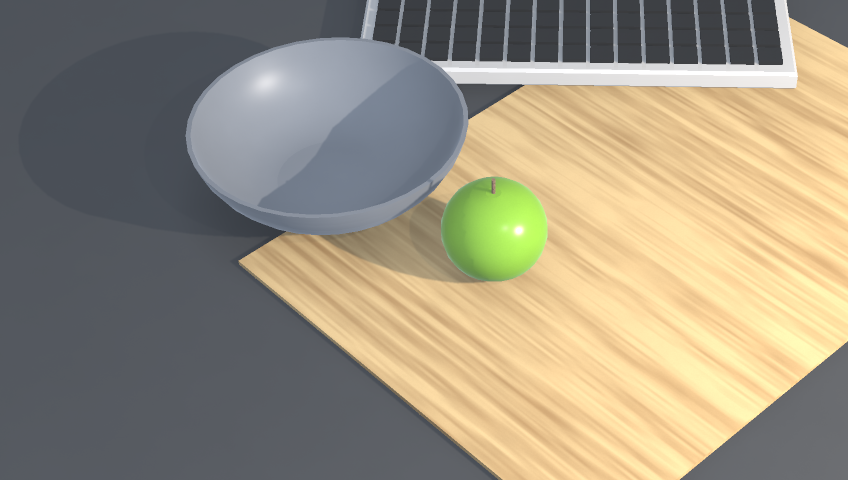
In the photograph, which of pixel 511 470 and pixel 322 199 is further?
pixel 322 199

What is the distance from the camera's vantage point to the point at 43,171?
107.3cm

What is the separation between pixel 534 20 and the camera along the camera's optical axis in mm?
1145

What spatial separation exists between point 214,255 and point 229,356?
0.087 meters

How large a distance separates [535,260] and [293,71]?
0.233m

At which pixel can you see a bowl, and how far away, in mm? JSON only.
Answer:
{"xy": [327, 134], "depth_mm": 1077}

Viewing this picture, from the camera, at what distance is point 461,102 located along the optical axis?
1.024 metres

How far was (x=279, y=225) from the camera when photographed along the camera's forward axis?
96.8 cm

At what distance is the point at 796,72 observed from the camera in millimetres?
1092

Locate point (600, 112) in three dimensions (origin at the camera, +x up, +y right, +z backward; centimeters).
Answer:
(8.6, 11.9, -108.9)

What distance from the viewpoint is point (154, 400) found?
0.923 m

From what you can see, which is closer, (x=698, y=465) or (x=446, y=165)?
(x=698, y=465)

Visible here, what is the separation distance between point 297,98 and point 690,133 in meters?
0.263

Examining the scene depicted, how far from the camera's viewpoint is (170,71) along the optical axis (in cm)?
114.7

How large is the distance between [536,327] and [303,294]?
143mm

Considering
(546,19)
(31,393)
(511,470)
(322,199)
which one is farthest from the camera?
(546,19)

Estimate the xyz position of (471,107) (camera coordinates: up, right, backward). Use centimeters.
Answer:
(9.1, 3.2, -110.4)

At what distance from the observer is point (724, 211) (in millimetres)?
1014
